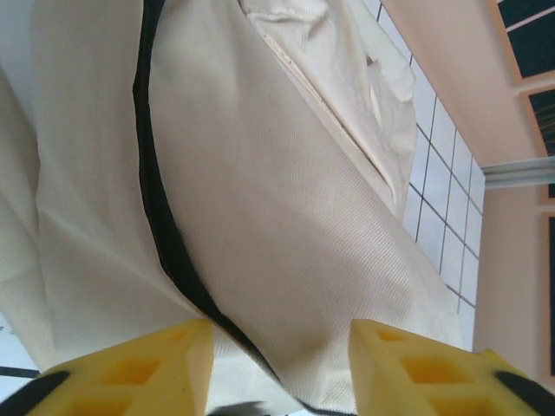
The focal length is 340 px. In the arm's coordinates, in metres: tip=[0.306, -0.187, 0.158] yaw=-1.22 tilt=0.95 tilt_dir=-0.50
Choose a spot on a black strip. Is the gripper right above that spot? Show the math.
Black strip: at (174, 257)
Spot straight below the gripper: (265, 330)
Gap right in the image ~ -0.015 m
Gap up in the image ~ 0.020 m
Image right, in the arm's axes = (cos(yaw), sin(yaw)) = (cos(-1.22), sin(-1.22)) = (0.344, -0.939)
Image up, in the arm's axes = (-sin(yaw), cos(yaw)) = (0.939, 0.344)
Move = gap right * image right + gap up * image up = -0.015 * (0.344, -0.939) + 0.020 * (0.939, 0.344) = (0.014, 0.021) m
Goal = tip + move = (0.306, -0.187) + (0.014, 0.021) = (0.320, -0.166) m
Distance to move = sqrt(0.014**2 + 0.021**2) = 0.025 m
Lined up (within 0.02 m)? 0.025 >= 0.02, so no
